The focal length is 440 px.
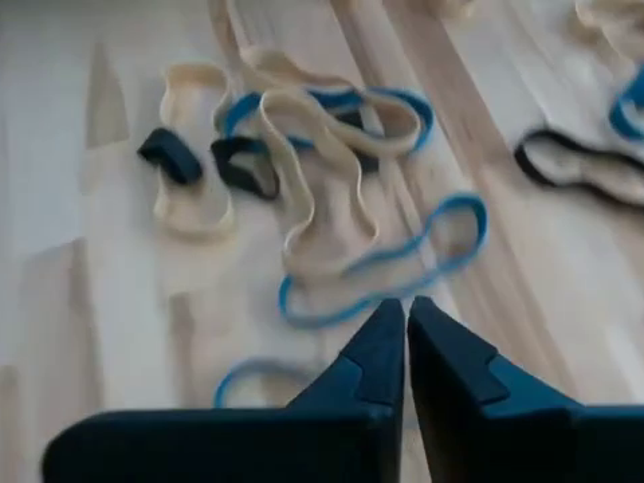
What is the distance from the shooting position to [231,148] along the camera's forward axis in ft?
1.01

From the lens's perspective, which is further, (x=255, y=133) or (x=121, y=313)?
(x=255, y=133)

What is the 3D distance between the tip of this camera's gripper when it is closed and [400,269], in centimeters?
18.4

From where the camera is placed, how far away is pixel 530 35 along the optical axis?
362 mm

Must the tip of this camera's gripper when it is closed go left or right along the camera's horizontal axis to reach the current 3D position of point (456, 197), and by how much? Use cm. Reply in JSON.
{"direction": "right", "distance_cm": 7.3}

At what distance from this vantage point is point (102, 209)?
31.3 cm

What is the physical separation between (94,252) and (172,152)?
0.272 feet

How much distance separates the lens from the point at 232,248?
0.30 metres

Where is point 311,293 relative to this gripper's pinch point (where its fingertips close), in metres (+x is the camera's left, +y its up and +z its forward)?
(0.028, -0.015, 0.178)

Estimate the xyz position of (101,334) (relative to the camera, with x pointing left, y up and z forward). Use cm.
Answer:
(13.4, -5.7, 28.1)

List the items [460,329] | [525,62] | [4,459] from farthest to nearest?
[525,62] → [4,459] → [460,329]

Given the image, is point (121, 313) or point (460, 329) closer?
point (460, 329)

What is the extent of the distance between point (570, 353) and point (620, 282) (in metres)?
0.07

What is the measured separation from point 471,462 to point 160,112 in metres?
0.33

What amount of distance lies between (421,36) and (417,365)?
1.146 ft

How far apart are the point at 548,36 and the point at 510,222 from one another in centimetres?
18.9

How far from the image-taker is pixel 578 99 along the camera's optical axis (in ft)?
1.10

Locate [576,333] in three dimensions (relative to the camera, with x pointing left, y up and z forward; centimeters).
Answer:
(-16.7, -6.1, 26.9)

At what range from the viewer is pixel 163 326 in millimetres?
281

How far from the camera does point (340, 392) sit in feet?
0.20

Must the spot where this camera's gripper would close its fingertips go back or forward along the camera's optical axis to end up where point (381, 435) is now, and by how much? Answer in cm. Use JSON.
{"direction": "back", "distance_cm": 7.2}

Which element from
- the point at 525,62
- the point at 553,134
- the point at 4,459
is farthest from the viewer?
the point at 525,62

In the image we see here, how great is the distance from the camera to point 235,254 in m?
0.30

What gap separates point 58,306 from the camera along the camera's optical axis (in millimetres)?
289

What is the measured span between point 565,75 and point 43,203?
41.1 centimetres

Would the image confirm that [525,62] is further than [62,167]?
Yes

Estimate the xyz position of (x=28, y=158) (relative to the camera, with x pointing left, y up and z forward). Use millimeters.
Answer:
(205, 58, 329)
